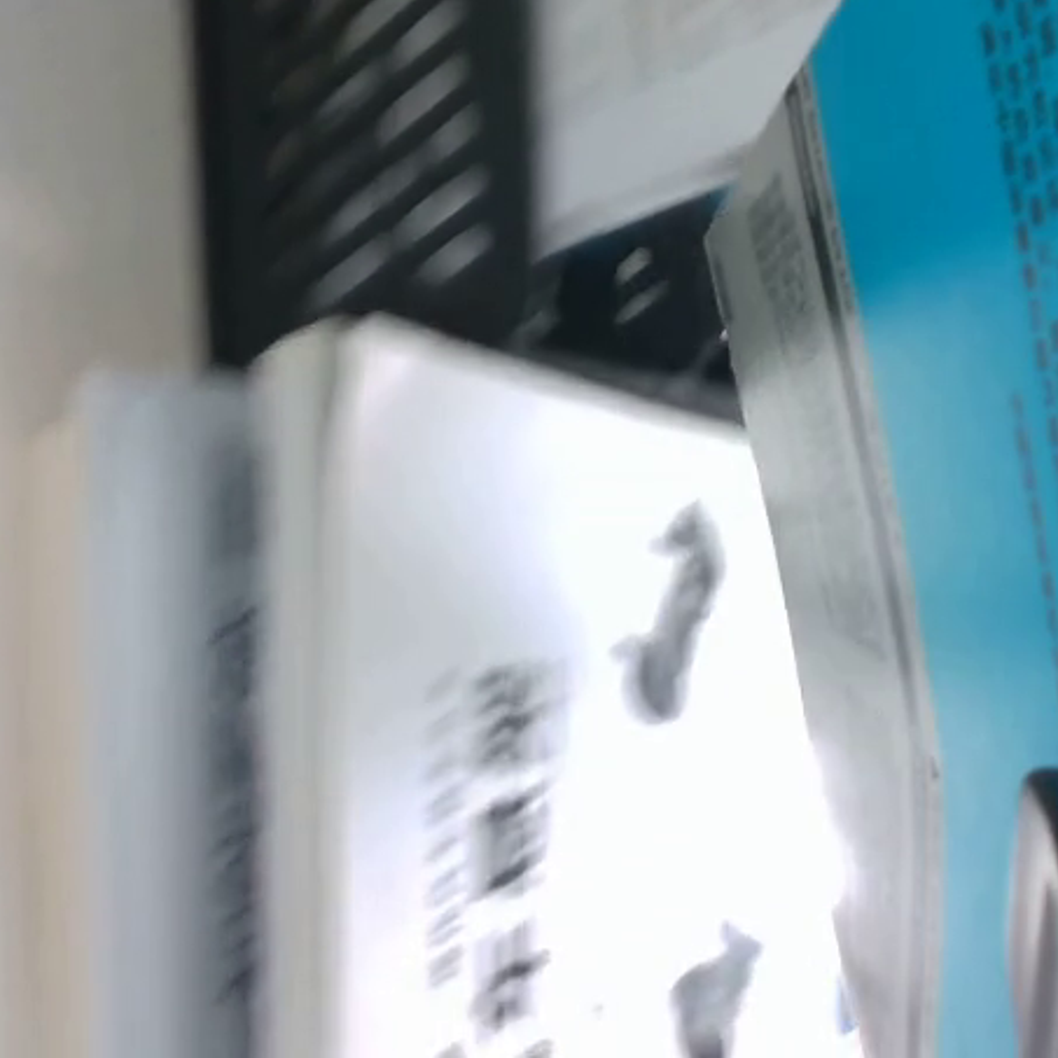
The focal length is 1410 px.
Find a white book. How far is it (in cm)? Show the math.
Location: (143, 491)
Edge pixels: (29, 717), (251, 717)
Span in pixels = 251 − 29 = 222 px
Actual span ≈ 4.6 cm
Distance = focal length × actual span ÷ span in pixels = 1410 × 4.6 ÷ 222 = 29.2 cm
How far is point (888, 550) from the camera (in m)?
0.157
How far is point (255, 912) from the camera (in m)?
0.312
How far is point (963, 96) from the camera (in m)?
0.116
